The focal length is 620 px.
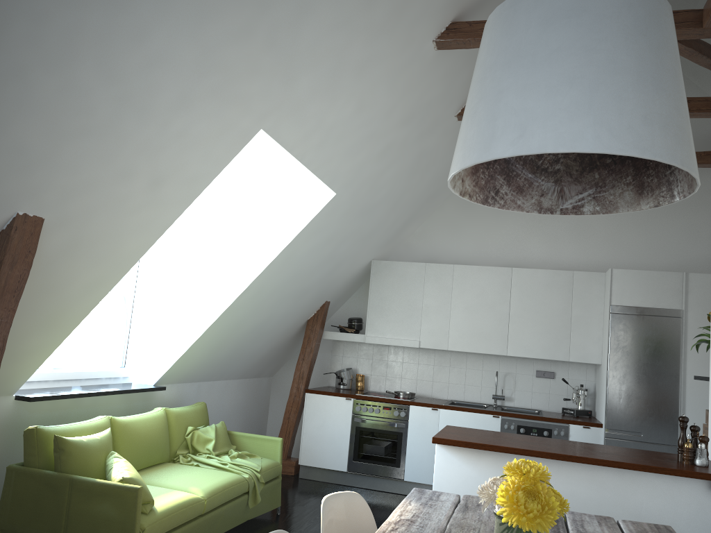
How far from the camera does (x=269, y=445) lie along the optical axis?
5120 mm

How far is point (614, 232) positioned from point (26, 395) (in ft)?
18.6

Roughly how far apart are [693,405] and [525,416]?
4.75ft

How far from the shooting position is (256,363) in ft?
21.4

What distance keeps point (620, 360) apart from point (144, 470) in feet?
13.7

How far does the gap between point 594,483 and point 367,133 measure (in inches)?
107

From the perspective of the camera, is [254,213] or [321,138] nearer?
[321,138]

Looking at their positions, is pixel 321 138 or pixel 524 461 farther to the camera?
pixel 321 138

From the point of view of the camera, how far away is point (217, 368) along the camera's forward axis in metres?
5.80

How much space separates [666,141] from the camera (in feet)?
5.01

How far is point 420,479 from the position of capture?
6.02 m

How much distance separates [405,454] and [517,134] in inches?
198

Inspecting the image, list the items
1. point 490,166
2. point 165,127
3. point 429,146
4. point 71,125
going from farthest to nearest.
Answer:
point 429,146 → point 165,127 → point 71,125 → point 490,166

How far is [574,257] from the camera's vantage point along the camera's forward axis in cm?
665

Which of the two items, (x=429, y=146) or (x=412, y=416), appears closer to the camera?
(x=429, y=146)

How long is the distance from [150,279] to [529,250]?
3994 mm

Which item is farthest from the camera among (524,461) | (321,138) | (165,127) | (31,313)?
(321,138)

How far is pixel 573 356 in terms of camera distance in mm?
6076

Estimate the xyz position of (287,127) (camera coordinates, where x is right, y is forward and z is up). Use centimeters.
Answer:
(-40, 363, 82)

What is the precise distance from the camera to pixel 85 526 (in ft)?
10.5

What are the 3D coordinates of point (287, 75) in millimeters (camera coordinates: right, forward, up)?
(-360, 3277, 1014)

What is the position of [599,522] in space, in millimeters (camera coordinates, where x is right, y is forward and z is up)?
(1040, 2623, -1090)

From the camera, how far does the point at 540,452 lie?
11.8 ft
